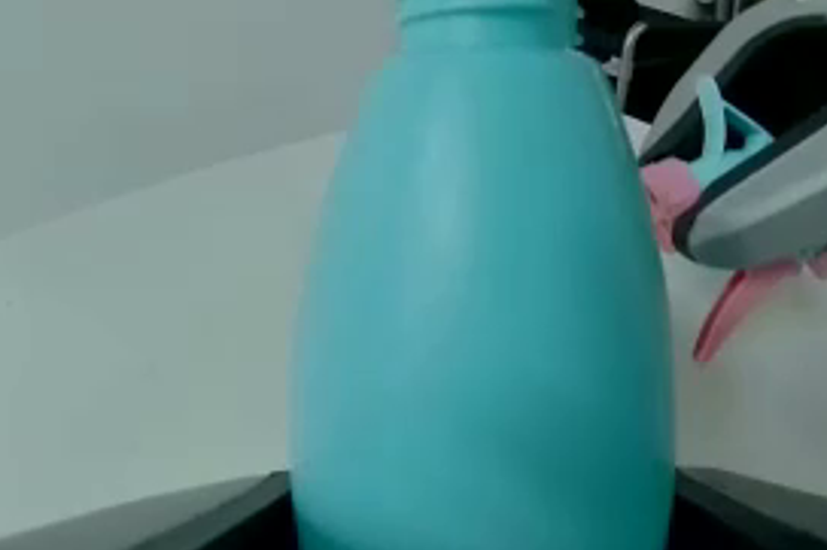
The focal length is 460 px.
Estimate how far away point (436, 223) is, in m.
0.054
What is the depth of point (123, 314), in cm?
22.0
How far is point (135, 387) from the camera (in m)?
0.183
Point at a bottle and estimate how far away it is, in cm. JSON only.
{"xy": [484, 402], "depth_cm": 5.4}
